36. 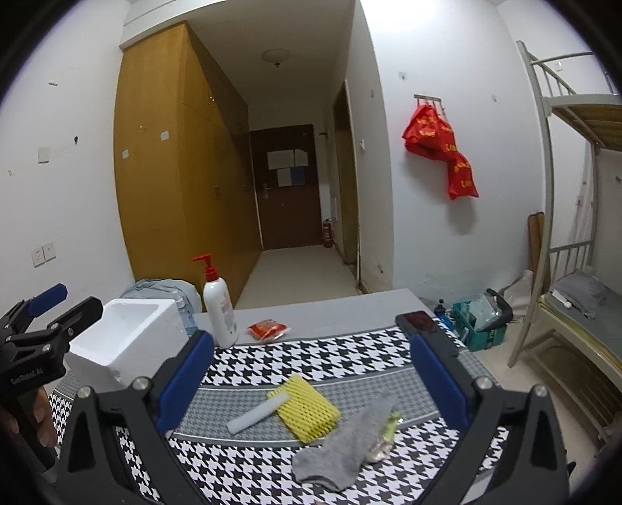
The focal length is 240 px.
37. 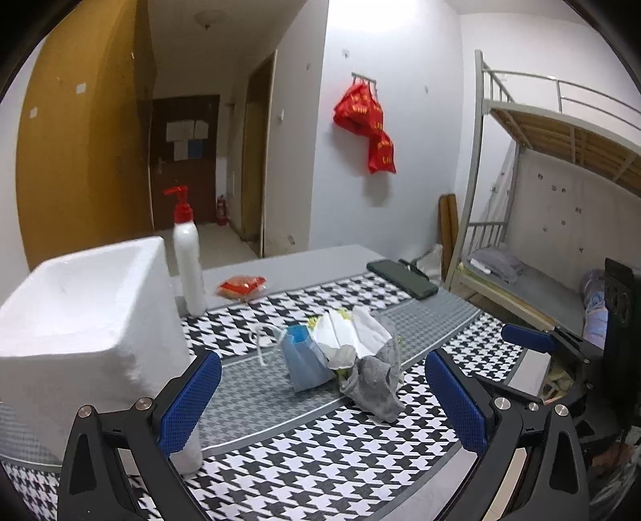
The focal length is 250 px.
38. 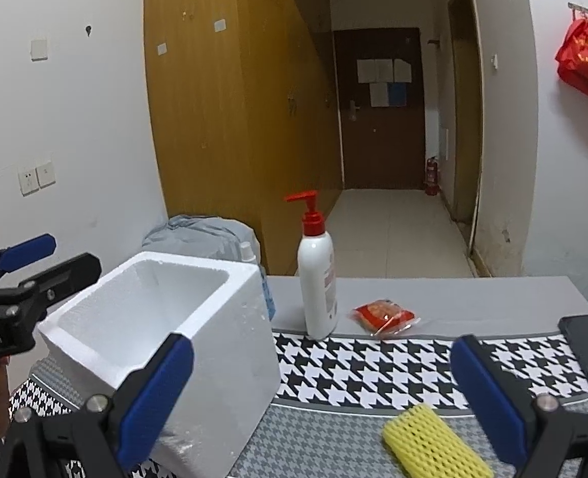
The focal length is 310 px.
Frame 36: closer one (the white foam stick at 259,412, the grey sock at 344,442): the grey sock
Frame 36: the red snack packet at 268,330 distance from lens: 472 mm
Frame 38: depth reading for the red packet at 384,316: 406 mm
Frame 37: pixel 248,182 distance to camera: 2551 mm
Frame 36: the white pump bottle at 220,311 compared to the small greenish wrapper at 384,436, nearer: the small greenish wrapper
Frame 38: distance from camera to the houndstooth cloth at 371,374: 341 mm
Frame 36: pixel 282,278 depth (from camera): 2778 mm
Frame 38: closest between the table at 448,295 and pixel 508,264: the table at 448,295
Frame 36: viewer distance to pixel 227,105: 2176 mm
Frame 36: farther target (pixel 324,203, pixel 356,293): pixel 324,203
